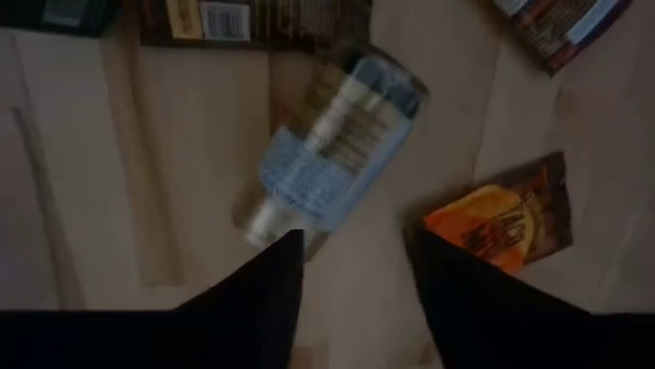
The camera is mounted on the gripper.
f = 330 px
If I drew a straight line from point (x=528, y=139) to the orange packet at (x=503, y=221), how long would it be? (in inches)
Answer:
around 2.3 inches
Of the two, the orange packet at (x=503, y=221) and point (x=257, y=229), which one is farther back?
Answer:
the orange packet at (x=503, y=221)
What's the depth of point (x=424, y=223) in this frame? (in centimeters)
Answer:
around 22.5 centimeters
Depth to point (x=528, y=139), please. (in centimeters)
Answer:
around 22.5 centimeters
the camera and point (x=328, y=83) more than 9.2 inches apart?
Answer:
nope
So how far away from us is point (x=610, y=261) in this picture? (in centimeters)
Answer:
around 27.1 centimeters
